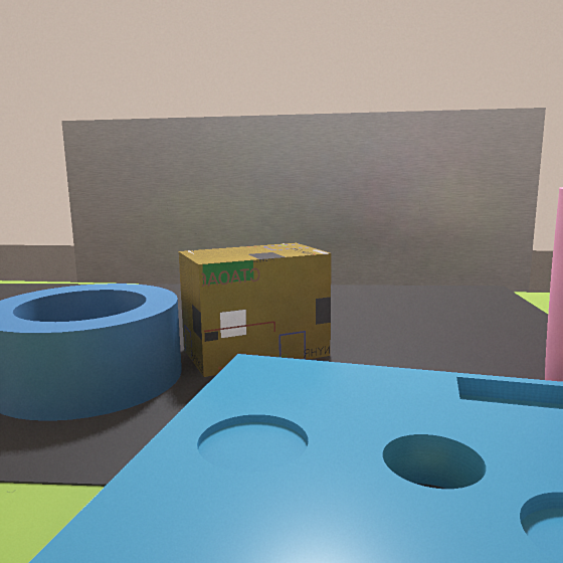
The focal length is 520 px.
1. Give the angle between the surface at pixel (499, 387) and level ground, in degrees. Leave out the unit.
90
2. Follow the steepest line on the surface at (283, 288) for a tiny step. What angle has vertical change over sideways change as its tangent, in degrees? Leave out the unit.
90
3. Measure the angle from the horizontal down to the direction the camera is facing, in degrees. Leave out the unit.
12
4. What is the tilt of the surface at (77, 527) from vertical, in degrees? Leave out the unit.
90
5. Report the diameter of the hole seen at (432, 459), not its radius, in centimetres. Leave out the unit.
3.6
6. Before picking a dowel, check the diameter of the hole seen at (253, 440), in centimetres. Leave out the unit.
4.4
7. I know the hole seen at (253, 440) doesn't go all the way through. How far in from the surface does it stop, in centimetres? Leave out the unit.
0.4
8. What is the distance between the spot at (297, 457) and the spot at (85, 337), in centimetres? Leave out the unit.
13.1
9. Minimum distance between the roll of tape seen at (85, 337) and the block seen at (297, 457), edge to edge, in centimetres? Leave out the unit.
4.0
